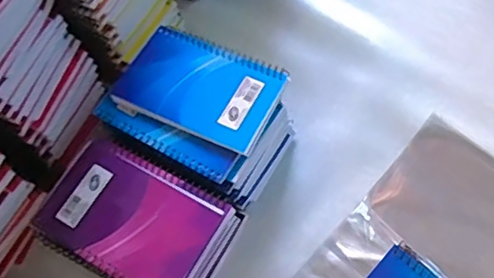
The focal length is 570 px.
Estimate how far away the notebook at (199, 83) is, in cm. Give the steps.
Edges: (130, 63), (268, 119)
True size ≈ 12.8 cm
Size in pixels = √((268 − 130)² + (119 − 63)²) = 149 px
Depth = focal length × true size ÷ size in pixels = 570 × 12.8 ÷ 149 = 49.0 cm
